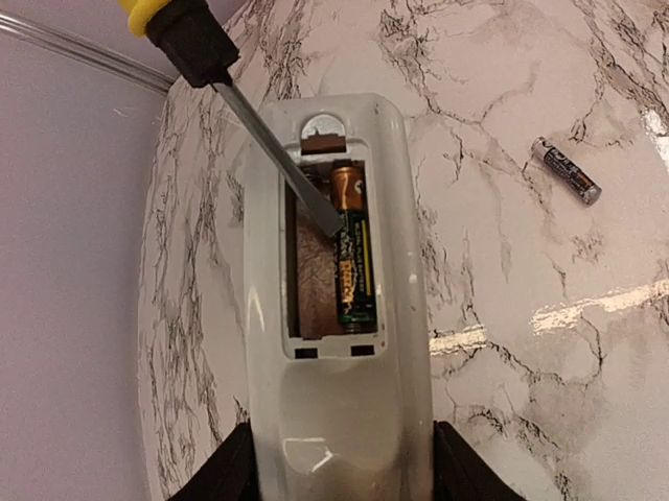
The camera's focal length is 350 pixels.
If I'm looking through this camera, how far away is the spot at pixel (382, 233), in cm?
8.8 centimeters

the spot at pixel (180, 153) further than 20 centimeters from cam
yes

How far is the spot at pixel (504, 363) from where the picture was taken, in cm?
15.3 centimeters

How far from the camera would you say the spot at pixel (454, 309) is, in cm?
17.6 centimeters

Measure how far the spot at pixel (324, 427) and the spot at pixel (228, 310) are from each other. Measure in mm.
254 millimeters

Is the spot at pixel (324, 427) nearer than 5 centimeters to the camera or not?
no

